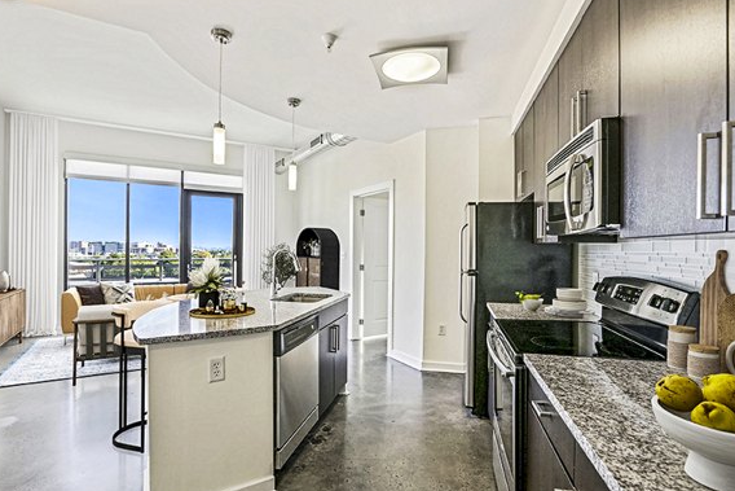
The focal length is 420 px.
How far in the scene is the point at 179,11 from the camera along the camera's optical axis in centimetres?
227

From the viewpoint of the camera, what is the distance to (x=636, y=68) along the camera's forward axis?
1364 millimetres

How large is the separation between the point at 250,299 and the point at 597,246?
2529 mm

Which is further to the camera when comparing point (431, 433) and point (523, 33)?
point (431, 433)

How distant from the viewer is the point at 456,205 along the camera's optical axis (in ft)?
14.7

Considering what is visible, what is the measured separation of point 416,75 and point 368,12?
30.2 inches

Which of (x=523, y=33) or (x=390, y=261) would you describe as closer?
(x=523, y=33)

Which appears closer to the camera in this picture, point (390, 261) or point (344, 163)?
point (390, 261)

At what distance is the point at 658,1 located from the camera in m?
1.24

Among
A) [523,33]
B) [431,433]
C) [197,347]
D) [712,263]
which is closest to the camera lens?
[712,263]

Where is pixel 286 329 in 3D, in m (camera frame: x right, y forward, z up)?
(-0.46, 2.39, -0.48)

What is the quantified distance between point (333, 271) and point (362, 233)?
701 millimetres

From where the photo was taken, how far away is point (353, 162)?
6.02m

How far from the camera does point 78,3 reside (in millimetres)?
2211

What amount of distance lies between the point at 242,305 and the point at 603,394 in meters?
2.03

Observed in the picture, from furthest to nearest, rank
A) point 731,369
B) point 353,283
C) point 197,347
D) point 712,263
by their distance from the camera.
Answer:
1. point 353,283
2. point 197,347
3. point 712,263
4. point 731,369

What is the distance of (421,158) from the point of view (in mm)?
4673

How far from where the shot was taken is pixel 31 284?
5911 mm

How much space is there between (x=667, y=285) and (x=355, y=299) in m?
4.50

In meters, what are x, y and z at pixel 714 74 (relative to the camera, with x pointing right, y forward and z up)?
(0.82, 0.98, 0.40)

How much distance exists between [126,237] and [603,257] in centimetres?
679

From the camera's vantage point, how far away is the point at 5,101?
213 inches

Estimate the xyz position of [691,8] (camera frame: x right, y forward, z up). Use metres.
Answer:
(0.84, 1.07, 0.61)
